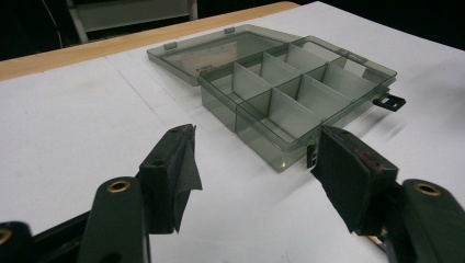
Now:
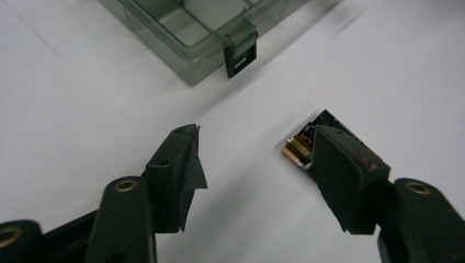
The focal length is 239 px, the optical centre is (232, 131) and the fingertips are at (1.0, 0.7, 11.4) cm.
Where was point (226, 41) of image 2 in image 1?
[309, 140]
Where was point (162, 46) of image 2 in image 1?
[260, 140]
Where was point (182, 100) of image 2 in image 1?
[272, 182]
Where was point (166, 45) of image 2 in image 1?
[265, 141]
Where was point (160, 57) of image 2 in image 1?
[254, 150]
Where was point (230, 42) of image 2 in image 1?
[313, 141]
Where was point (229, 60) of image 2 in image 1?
[310, 154]
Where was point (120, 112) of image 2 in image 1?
[226, 187]
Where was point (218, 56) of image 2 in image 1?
[302, 151]
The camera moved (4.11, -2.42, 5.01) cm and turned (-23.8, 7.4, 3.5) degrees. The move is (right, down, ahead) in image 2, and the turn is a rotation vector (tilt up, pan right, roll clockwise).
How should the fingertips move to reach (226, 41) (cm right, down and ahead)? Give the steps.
Match in image 1: (309, 140)
Lens distortion: small
Corrected for the turn = (309, 140) rotated by (23.8, -7.4, -3.5) degrees = (278, 33)
Shift in x = 278 - 226 = 52 px
Pixels from centre = 278 - 232 = 46 px
Depth = (focal length · move right - pixels from centre · move ahead) / shift = (239 · 4.11 - 46 · 5.01) / 52 = (982.29 - 230.46) / 52 = 751.83 / 52 = 14.5 cm
Right of the camera = (x - centre x) · depth / focal length = (226 - 232) · 14.5 / 239 = -0.4 cm
Down from the camera = (y - centre y) · depth / focal length = (41 - 131) · 14.5 / 239 = -5.5 cm
From the fingertips = (right, down, depth) - fingertips = (-0.4, -5.5, 14.5) - (1.0, 0.7, 11.4) = (-1.4, -6.2, 3.1) cm
Between the fingers? no
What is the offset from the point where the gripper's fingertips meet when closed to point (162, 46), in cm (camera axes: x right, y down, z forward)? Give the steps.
Match in image 1: (260, 140)
Lens distortion: small
Corrected for the turn = (260, 140) rotated by (23.8, -7.4, -3.5) degrees = (227, 35)
Shift in x = 227 - 162 = 65 px
Pixels from centre = 227 - 232 = -5 px
Depth = (focal length · move right - pixels from centre · move ahead) / shift = (239 · 4.11 - (-5) · 5.01) / 65 = (982.29 - (-25.05)) / 65 = 1007.34 / 65 = 15.5 cm
Right of the camera = (x - centre x) · depth / focal length = (162 - 232) · 15.5 / 239 = -4.5 cm
Down from the camera = (y - centre y) · depth / focal length = (46 - 131) · 15.5 / 239 = -5.5 cm
From the fingertips = (right, down, depth) - fingertips = (-4.5, -5.5, 15.5) - (1.0, 0.7, 11.4) = (-5.5, -6.2, 4.1) cm
Between the fingers? no
